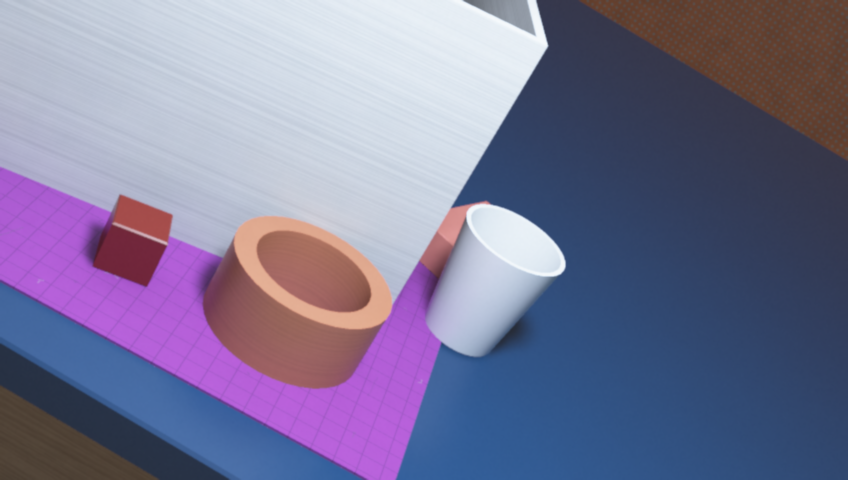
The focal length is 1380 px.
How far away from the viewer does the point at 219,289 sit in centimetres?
81.1

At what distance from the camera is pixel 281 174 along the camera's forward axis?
0.853m

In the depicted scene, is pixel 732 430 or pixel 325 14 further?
pixel 732 430

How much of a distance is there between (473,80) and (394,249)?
127mm

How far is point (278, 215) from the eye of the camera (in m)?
0.868

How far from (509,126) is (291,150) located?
49.6 centimetres

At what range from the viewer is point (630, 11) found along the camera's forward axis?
4.391m

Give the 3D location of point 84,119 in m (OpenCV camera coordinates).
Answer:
(-0.205, -0.073, 0.830)

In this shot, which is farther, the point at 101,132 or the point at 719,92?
the point at 719,92

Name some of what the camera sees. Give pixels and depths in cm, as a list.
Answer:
- cup (489, 281): 89.3 cm
- block (133, 240): 79.8 cm

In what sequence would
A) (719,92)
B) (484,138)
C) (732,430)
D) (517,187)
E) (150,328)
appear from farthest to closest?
(719,92) > (517,187) > (732,430) > (484,138) > (150,328)

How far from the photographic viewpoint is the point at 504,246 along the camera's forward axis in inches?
37.52

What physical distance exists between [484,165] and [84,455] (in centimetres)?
104.1

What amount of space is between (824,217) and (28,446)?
1.144m

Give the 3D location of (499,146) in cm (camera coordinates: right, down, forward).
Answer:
(6.9, -8.5, 125.9)

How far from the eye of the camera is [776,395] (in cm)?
111.6

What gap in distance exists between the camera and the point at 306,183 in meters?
0.856

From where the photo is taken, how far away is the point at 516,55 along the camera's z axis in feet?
2.678
